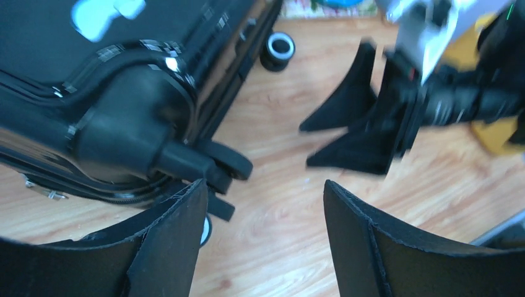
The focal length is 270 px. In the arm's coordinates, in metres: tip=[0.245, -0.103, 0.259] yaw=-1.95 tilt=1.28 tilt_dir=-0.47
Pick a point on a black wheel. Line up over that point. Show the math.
Black wheel: at (236, 164)
Where the gripper would land: (214, 226)
Gap right in the picture ~ -0.007 m, after correcting for the viewing angle (in raw pixels, the point is right of the landing spot)
Gap up in the picture ~ 0.026 m
Picture right, in the arm's axes = (cos(yaw), sin(yaw)) = (cos(-1.95), sin(-1.95)) = (-0.370, -0.929)
Picture up, in the arm's axes = (-sin(yaw), cos(yaw)) = (0.929, -0.370)
Move = gap right * picture right + gap up * picture up = -0.007 * (-0.370, -0.929) + 0.026 * (0.929, -0.370) = (0.027, -0.003) m
Goal = tip + move = (0.245, -0.103) + (0.027, -0.003) = (0.272, -0.106) m
Distance to move = sqrt(0.027**2 + (-0.003)**2) = 0.027 m
Lined up already (within 0.02 m)? 0.027 >= 0.02, so no
